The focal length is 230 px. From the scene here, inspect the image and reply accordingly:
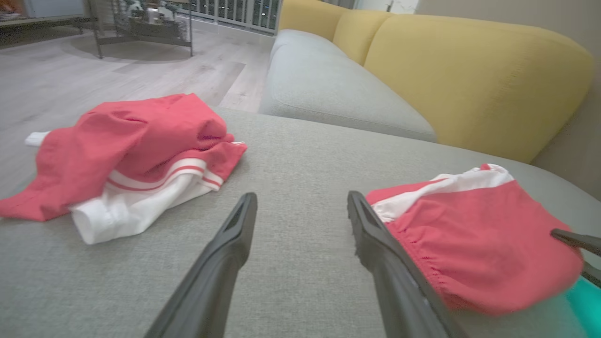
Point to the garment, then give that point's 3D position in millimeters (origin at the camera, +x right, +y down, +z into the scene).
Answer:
(469, 234), at (161, 69, 213)

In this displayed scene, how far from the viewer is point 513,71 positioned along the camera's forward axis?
22.26 inches

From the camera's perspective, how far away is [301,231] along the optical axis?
0.743 ft

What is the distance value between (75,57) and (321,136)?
1889 mm

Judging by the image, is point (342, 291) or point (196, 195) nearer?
point (342, 291)

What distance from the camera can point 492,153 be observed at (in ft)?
2.205

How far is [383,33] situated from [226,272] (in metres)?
1.522

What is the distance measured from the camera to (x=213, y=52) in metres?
2.163

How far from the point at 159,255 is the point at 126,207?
50 mm

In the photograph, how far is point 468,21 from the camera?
775 millimetres

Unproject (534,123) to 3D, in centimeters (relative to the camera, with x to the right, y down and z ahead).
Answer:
(65.9, -10.9, 61.5)

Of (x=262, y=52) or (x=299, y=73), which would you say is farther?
(x=262, y=52)

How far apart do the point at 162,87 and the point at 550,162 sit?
5.673 feet

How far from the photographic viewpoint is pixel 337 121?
0.649 m

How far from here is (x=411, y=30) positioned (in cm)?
102.2

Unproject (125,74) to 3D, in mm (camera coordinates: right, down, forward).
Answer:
(-1037, -525, 1346)

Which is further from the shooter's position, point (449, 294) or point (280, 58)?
point (280, 58)

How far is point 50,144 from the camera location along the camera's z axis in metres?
0.224
